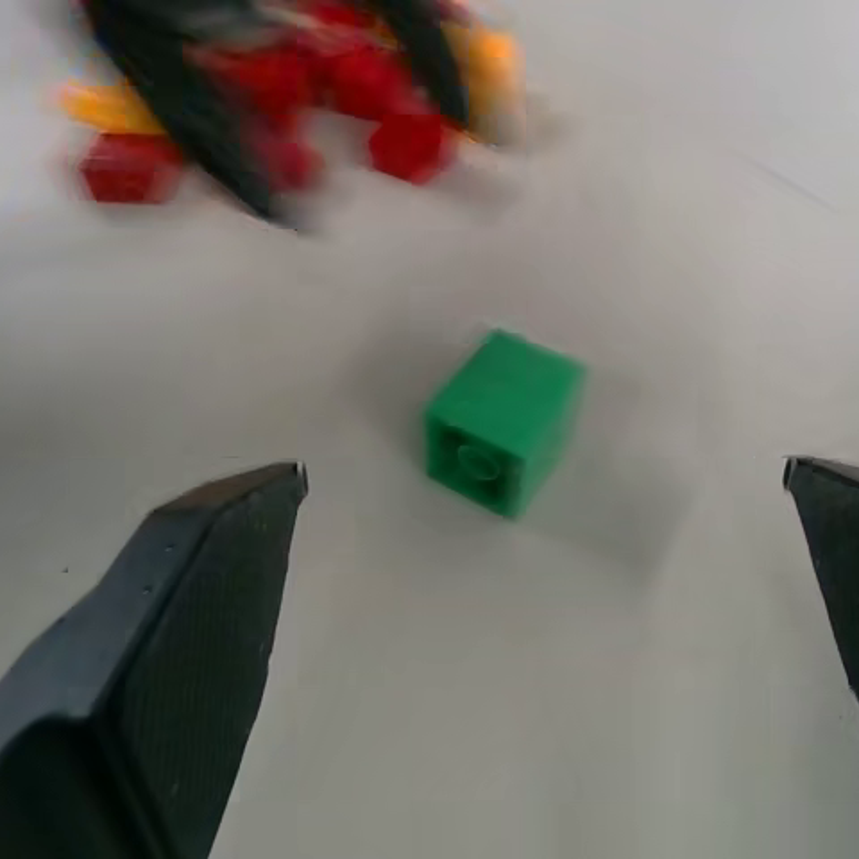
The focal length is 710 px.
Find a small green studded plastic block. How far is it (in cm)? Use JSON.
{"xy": [500, 421], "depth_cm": 18.6}
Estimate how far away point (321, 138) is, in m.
0.330
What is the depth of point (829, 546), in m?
0.089
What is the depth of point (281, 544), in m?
0.093
